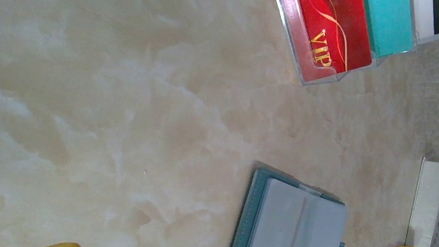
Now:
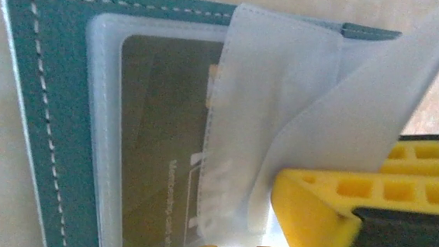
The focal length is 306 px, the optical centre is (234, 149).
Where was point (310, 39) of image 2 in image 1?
[297, 198]
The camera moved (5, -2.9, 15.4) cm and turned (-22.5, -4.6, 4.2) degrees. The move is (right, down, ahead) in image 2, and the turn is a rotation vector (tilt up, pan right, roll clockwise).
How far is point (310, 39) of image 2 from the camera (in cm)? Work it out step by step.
In image 1: (297, 198)
Lens distortion: small
Without the rotation = (297, 198) rotated by (22.5, 4.6, -4.2) degrees = (324, 70)
Disparity in y = 70 - 39 = 31 px
Pixels from centre = 70 - 149 = -79 px
Depth = (focal length · move down - pixels from centre · move ahead) / disparity = (306 · (-2.9) - (-79) · 15.4) / 31 = (-887.4 - (-1216.6)) / 31 = 329.2 / 31 = 10.6 cm
